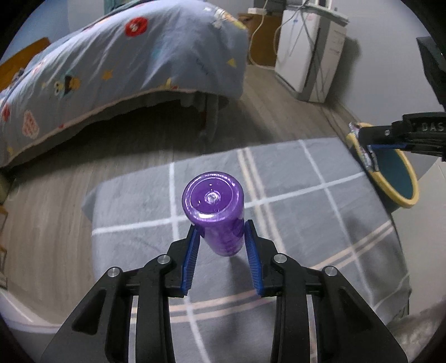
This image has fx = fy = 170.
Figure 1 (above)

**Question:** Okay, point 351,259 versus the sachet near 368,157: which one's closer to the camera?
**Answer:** I'd say point 351,259.

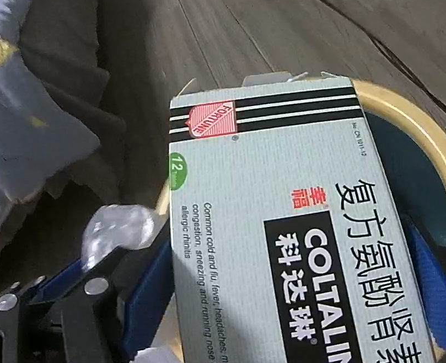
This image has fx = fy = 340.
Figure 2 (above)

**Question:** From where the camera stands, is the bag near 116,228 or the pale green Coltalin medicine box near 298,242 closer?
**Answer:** I'd say the pale green Coltalin medicine box.

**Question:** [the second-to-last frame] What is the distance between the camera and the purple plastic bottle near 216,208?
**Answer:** I'd estimate 0.082 m.

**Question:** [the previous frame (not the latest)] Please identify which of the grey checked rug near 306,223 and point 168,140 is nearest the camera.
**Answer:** The grey checked rug near 306,223 is nearer the lens.

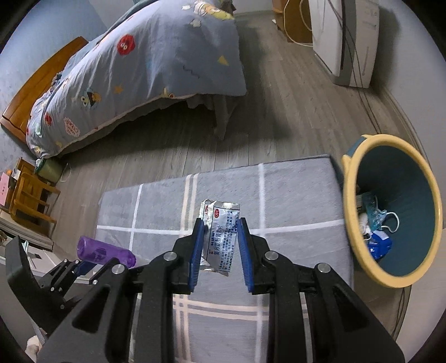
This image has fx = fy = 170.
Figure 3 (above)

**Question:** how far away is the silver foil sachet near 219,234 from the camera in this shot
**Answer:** Roughly 0.123 m.

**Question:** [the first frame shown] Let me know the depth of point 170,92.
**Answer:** 0.505 m.

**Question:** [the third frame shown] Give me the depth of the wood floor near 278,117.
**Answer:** 0.610 m, roughly.

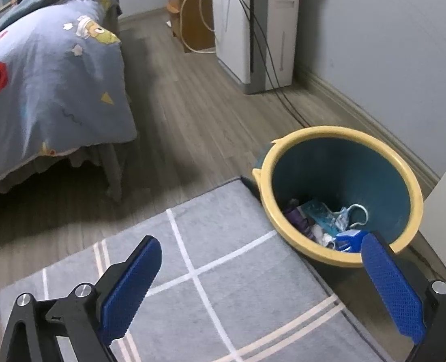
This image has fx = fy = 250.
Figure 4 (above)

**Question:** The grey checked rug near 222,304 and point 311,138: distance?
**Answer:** That's roughly 0.307 m.

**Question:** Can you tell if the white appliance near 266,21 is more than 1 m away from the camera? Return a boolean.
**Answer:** false

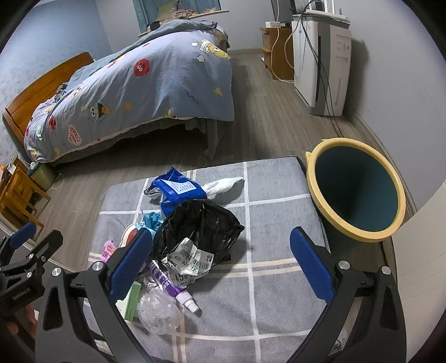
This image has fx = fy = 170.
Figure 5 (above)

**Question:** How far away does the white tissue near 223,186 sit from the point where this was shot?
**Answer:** Close to 0.329 m.

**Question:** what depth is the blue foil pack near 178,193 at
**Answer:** The blue foil pack near 178,193 sits about 0.274 m away.

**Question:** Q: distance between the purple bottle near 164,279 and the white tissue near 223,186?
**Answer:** Around 0.200 m.

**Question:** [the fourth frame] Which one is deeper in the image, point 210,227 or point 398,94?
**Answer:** Point 398,94 is deeper.

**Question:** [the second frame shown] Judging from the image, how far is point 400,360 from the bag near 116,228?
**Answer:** 0.143 m

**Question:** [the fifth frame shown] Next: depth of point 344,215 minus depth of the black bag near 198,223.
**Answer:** It's 0.214 m deeper.

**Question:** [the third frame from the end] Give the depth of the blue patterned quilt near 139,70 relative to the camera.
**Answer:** I'd estimate 0.429 m.

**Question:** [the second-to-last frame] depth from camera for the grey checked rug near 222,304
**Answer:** That's 0.279 m.

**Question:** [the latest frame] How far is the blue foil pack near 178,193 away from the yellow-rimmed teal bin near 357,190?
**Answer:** 0.487 m or so.

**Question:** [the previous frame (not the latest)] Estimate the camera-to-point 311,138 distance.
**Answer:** Close to 0.414 m.

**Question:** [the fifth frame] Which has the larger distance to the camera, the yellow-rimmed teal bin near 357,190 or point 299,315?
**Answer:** Farther: the yellow-rimmed teal bin near 357,190

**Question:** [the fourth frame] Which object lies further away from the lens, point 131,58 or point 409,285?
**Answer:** Point 131,58 is deeper.

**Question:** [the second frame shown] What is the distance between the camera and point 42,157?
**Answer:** Roughly 0.600 m from the viewpoint.

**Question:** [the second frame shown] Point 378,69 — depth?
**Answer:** Approximately 0.518 m.

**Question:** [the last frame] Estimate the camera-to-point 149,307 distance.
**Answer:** About 0.182 m.

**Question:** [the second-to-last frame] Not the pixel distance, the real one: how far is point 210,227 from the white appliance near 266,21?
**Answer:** Around 0.791 m, point to point.

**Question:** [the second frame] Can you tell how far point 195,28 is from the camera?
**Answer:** 0.894 m.

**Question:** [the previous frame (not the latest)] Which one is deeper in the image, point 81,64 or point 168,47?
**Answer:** The more distant is point 168,47.

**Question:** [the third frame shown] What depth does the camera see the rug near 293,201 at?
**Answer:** The rug near 293,201 sits about 0.241 m away.

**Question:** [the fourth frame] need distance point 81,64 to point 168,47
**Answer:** Close to 1.234 m.

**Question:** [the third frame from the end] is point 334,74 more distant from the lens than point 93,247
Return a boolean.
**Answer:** true

